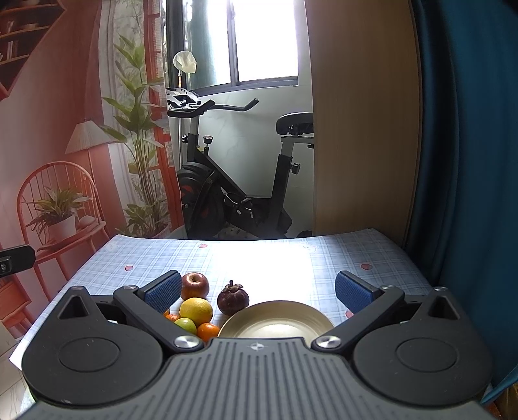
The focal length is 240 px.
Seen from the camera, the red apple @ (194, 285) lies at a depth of 0.447 m.
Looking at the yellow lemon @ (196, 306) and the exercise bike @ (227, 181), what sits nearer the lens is the yellow lemon.
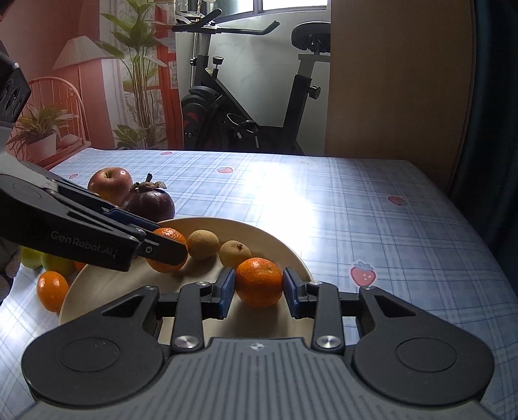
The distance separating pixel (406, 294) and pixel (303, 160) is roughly 0.304 m.
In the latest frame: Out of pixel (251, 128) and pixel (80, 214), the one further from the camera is pixel (251, 128).
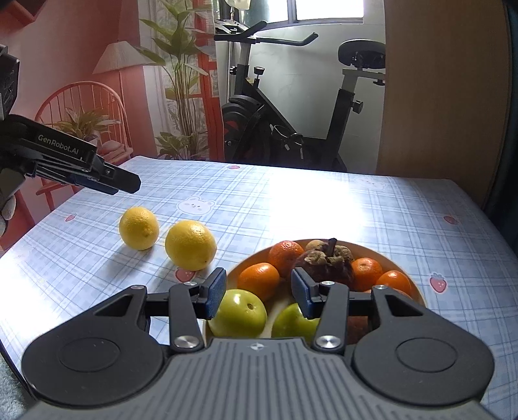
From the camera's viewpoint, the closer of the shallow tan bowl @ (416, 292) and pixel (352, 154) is the shallow tan bowl @ (416, 292).
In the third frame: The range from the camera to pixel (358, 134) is 1.150 m.
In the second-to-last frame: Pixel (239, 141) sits 1.130 m from the camera.
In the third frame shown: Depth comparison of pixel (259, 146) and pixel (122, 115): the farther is pixel (259, 146).
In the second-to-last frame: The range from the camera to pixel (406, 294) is 0.177 m.
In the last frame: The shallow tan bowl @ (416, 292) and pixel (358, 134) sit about 1.152 m from each other.
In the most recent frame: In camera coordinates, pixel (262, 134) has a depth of 1.176 m.
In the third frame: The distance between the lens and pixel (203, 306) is 0.093 m.
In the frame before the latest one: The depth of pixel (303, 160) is 0.426 m.
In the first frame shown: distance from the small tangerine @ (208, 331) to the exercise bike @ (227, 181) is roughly 1.001 m
